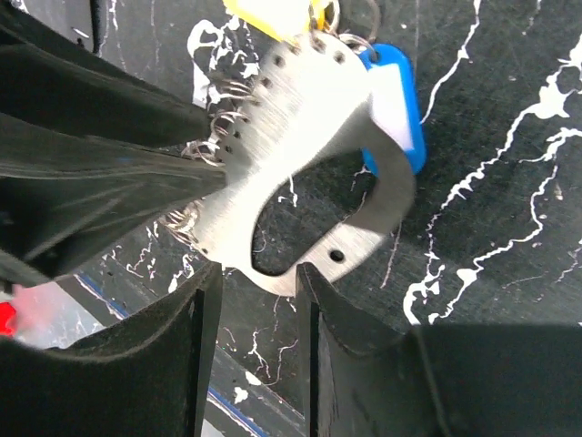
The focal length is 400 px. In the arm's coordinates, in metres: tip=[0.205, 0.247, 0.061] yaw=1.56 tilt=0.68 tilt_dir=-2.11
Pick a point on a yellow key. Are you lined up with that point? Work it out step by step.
Yellow key: at (266, 18)
Where the gripper would land if lowered straight down: (318, 216)
Gap right in the image ≈ -0.024 m
Gap up in the image ≈ 0.081 m
Image right, in the arm's axes = (cos(yaw), sin(yaw)) = (cos(1.56), sin(1.56)) = (0.011, 1.000)
Image up, in the arm's axes = (-sin(yaw), cos(yaw)) = (-1.000, 0.011)
Move = gap right * image right + gap up * image up = -0.024 * (0.011, 1.000) + 0.081 * (-1.000, 0.011) = (-0.081, -0.023) m
Goal = tip + move = (0.205, 0.247) + (-0.081, -0.023) = (0.124, 0.224) m
Distance to move = sqrt((-0.081)^2 + (-0.023)^2) = 0.084 m
Lined up (within 0.02 m)? 0.084 >= 0.02, so no
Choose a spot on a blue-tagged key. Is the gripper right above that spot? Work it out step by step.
Blue-tagged key: at (396, 114)
Where the gripper would land if lowered straight down: (318, 216)
Gap right in the image ≈ 0.030 m
Gap up in the image ≈ 0.053 m
Image right, in the arm's axes = (cos(yaw), sin(yaw)) = (cos(1.56), sin(1.56)) = (0.011, 1.000)
Image up, in the arm's axes = (-sin(yaw), cos(yaw)) = (-1.000, 0.011)
Move = gap right * image right + gap up * image up = 0.030 * (0.011, 1.000) + 0.053 * (-1.000, 0.011) = (-0.053, 0.031) m
Goal = tip + move = (0.205, 0.247) + (-0.053, 0.031) = (0.152, 0.278) m
Distance to move = sqrt((-0.053)^2 + 0.031^2) = 0.061 m
Lined up (within 0.02 m)? 0.061 >= 0.02, so no
